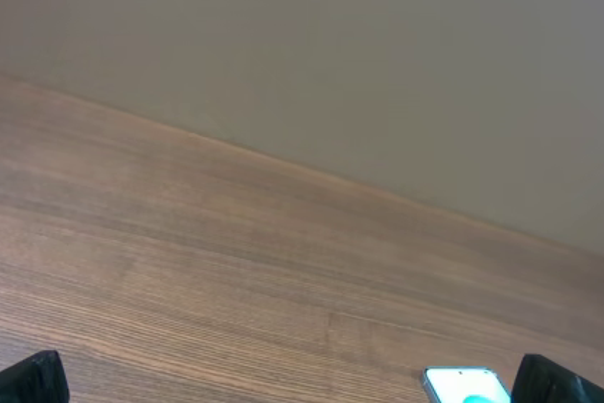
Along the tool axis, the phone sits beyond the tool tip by 18.2cm.
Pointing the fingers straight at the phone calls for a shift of 13.1cm right and 20.6cm down.
